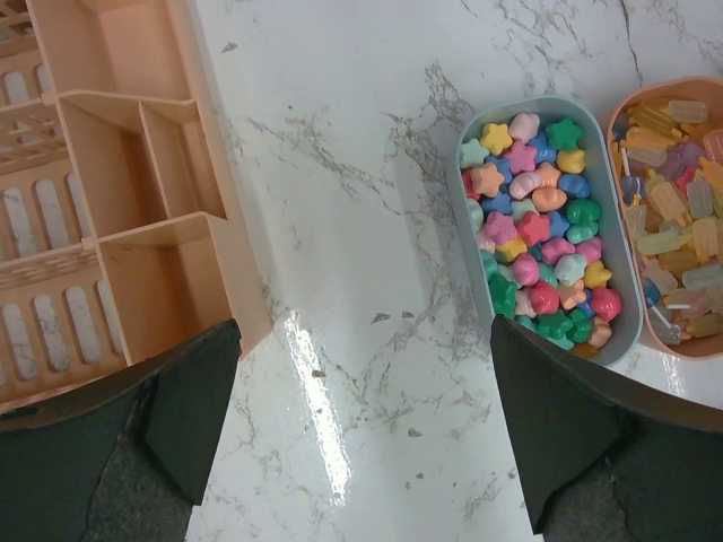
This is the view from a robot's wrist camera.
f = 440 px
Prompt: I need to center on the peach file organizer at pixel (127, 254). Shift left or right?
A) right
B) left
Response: B

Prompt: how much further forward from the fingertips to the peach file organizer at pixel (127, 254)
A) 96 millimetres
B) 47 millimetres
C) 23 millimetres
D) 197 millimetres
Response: A

